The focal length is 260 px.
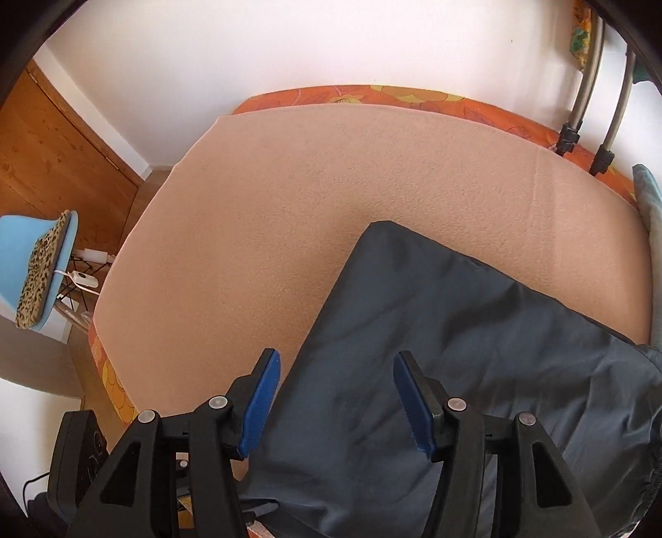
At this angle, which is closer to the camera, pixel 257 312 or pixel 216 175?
pixel 257 312

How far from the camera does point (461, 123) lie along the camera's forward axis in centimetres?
24.5

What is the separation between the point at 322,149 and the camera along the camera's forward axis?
0.28 metres

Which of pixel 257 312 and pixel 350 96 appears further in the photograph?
pixel 350 96

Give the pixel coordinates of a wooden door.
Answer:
(54, 157)

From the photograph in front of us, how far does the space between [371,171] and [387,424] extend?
232 millimetres

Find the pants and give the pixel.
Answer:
[435,352]

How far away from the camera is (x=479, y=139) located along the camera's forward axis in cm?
23.0

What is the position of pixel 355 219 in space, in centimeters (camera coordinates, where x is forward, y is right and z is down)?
(22.6, 2.0, -6.2)

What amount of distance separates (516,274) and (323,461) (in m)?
0.21

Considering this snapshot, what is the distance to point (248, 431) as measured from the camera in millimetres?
68

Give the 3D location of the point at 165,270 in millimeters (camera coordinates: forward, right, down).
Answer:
(278, -217, -22)

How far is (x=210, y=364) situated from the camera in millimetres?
212

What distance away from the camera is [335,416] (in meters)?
0.16

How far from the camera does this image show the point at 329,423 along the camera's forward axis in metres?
0.16

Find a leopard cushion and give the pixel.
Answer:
(41, 265)

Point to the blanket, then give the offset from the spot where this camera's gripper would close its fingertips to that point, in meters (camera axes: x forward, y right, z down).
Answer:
[290,207], offset (0.122, -0.046, -0.119)

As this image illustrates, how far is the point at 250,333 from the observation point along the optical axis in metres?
0.21

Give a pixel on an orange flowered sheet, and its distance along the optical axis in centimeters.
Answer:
(372, 93), 31.7 centimeters

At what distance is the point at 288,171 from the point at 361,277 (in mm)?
173

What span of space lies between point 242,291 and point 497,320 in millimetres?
214

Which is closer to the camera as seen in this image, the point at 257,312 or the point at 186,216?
the point at 257,312
